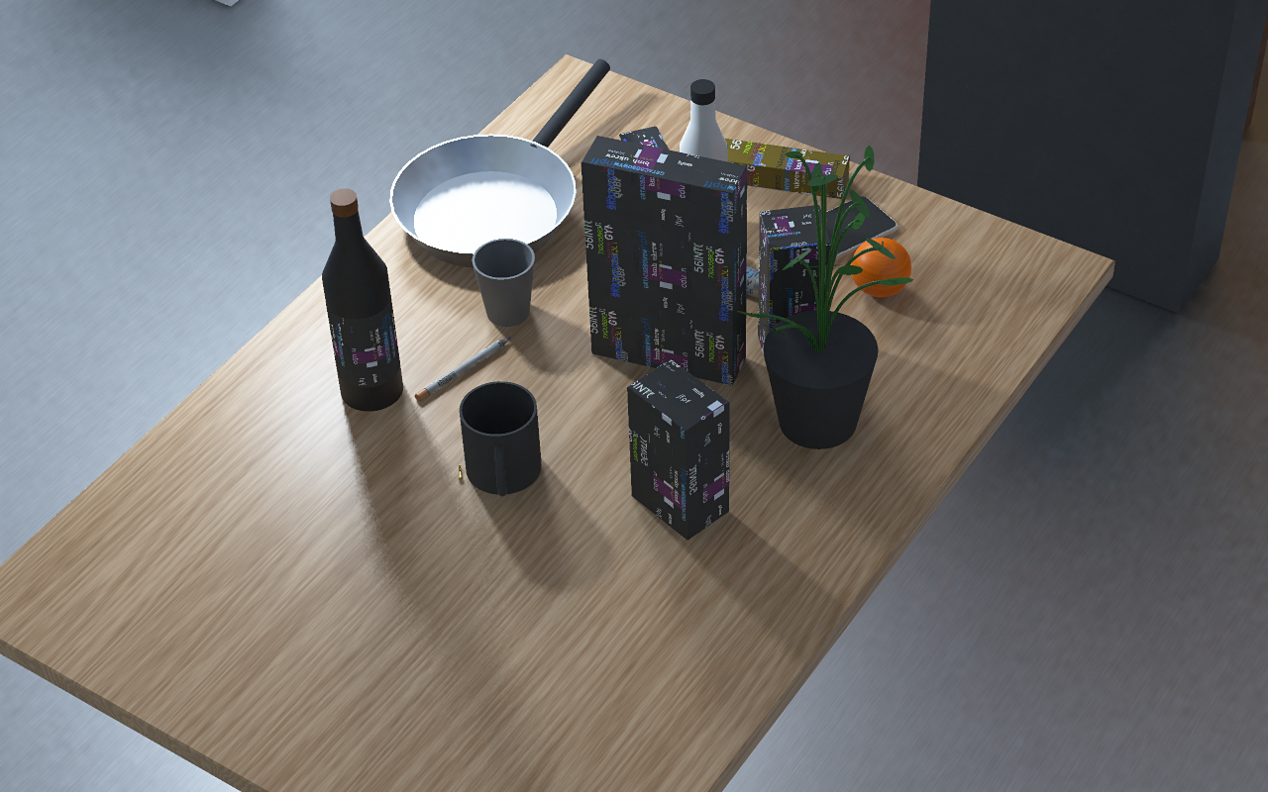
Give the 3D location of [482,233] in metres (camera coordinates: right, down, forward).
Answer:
(-0.195, -0.210, 3.017)

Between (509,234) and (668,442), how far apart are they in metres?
0.56

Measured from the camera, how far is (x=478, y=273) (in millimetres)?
2836

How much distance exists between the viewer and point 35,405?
4.08 metres

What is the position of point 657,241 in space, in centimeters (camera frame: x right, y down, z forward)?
(2.7, -17.8, 268.8)

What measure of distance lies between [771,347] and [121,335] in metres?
1.86

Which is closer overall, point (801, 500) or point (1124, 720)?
point (801, 500)

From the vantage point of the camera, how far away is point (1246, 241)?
4.30 m

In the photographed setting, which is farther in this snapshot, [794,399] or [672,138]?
[672,138]

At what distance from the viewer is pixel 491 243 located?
2.88m

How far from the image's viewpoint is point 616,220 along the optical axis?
268.7 centimetres

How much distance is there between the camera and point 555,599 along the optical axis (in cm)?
257.8

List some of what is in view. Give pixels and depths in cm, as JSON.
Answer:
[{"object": "pen", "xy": [461, 369], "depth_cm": 282.9}, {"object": "mug", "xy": [500, 438], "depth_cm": 262.7}]

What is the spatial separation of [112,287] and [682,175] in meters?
1.95

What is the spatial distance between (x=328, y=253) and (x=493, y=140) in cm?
130.7

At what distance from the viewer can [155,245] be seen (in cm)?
437.6

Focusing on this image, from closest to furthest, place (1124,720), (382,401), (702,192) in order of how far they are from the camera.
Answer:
(702,192), (382,401), (1124,720)

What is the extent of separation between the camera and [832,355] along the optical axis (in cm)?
267.1
